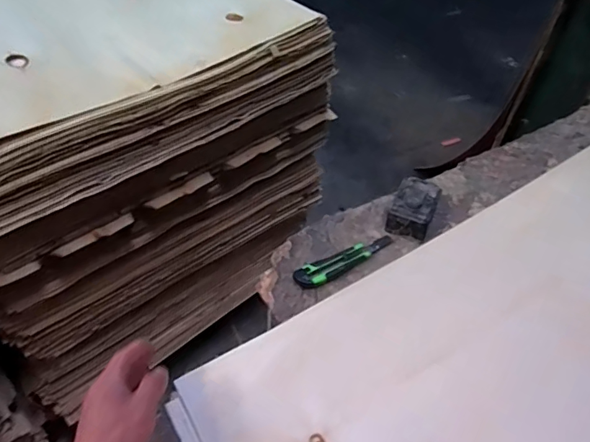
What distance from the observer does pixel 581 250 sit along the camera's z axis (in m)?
0.696

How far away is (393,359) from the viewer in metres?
0.554

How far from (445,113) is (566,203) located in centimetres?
178.9

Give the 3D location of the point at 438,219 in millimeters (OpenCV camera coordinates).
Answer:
(275, -4, 865)

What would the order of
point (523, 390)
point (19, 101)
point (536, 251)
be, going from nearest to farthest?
point (523, 390), point (536, 251), point (19, 101)

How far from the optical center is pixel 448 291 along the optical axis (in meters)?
0.628

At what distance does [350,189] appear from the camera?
78.96 inches

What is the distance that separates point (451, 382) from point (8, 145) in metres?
0.717

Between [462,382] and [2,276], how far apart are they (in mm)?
761

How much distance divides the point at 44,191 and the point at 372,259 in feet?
1.842

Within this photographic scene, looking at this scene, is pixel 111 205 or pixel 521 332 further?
pixel 111 205

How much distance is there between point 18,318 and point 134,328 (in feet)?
1.050

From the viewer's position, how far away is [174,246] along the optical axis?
1095 millimetres

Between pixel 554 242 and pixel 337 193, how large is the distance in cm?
132.0

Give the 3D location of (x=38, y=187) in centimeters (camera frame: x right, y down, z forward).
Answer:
(-41.8, -5.5, 77.4)

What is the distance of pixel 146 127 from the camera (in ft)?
2.810

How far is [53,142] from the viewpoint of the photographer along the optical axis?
0.759 meters

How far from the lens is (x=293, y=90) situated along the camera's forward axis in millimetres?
1040

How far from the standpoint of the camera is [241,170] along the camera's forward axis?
3.566 feet

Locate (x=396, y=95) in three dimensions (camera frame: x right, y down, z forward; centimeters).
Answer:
(57.2, -70.3, 255.5)

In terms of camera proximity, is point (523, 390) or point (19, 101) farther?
point (19, 101)

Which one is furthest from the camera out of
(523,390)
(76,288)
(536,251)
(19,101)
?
(76,288)

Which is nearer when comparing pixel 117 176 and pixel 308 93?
pixel 117 176
